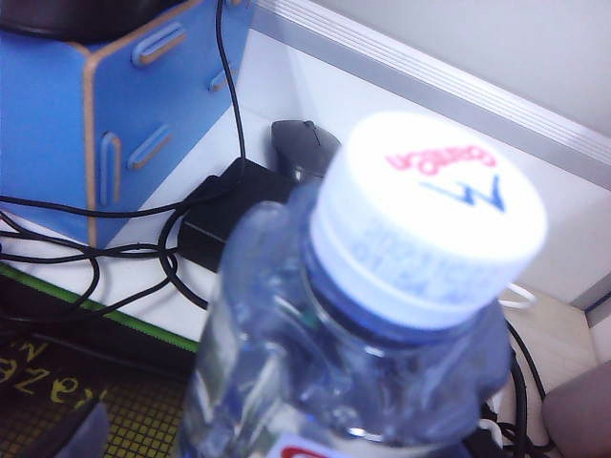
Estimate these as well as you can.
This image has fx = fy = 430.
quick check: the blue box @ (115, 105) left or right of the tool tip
left
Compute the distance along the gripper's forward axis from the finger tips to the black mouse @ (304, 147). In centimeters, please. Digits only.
26.1
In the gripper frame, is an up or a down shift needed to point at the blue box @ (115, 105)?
up
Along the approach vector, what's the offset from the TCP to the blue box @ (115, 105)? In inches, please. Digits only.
5.2
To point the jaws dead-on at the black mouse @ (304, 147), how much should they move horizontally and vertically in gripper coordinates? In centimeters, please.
left by 0.2, then down by 4.2
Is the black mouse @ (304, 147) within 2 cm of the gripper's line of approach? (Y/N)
N
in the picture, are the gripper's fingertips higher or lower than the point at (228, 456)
higher
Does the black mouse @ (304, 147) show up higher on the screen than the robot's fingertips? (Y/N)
Y
